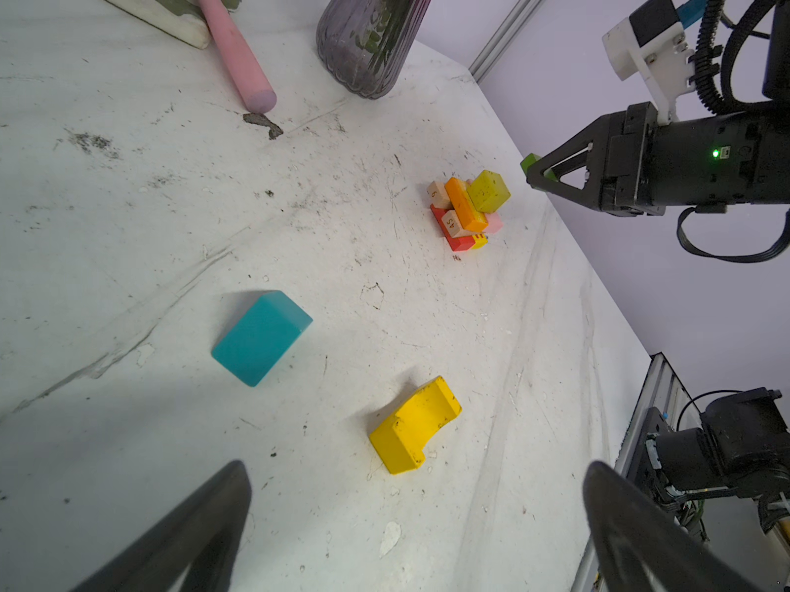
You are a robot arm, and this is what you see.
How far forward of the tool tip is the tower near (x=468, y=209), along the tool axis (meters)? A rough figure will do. Around 0.29 m
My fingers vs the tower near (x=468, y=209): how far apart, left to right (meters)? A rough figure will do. Right: 0.06 m
